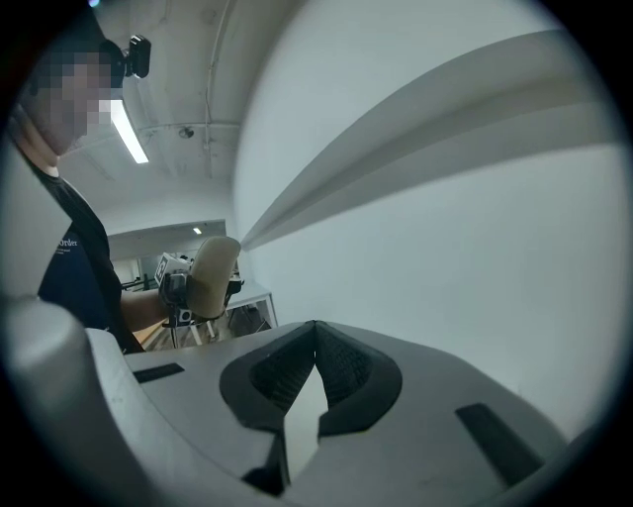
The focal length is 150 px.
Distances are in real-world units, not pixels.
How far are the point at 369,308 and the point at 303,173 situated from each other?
652 millimetres

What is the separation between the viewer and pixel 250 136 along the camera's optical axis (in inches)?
47.55

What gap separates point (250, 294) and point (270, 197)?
1.513 metres

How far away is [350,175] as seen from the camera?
0.604 metres

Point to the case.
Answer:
(210, 272)

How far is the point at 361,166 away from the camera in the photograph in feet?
1.806

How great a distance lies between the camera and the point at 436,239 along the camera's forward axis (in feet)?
1.223

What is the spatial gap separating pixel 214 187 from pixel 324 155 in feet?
12.392

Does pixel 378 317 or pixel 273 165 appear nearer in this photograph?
pixel 378 317

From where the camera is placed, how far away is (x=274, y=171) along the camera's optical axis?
31.46 inches

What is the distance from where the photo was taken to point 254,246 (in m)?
2.399

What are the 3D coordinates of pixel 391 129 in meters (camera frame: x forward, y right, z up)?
(0.351, 0.226, 0.371)

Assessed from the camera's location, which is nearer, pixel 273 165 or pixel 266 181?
pixel 273 165

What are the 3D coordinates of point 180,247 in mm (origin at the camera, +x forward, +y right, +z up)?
(6142, -7044, 228)

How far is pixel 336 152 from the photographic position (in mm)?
471

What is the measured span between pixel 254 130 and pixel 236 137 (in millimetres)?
1513

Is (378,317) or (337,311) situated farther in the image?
(337,311)

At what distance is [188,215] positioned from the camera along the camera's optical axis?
8.837ft
